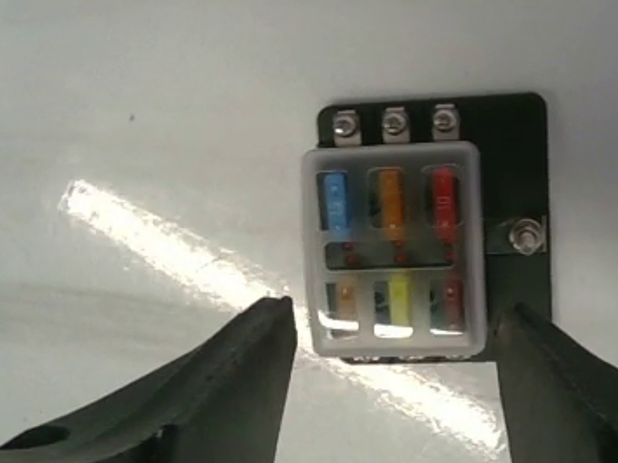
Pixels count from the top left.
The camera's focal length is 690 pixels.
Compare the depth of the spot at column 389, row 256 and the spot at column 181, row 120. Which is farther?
spot at column 181, row 120

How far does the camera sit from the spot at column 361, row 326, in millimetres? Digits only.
206

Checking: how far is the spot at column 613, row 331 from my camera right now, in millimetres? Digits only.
208

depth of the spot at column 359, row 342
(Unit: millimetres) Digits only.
209

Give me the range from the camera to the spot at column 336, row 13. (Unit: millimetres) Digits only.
208

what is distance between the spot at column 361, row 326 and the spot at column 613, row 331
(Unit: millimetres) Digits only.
82

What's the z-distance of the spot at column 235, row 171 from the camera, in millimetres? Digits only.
229

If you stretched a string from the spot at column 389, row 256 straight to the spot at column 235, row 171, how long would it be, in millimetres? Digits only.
63

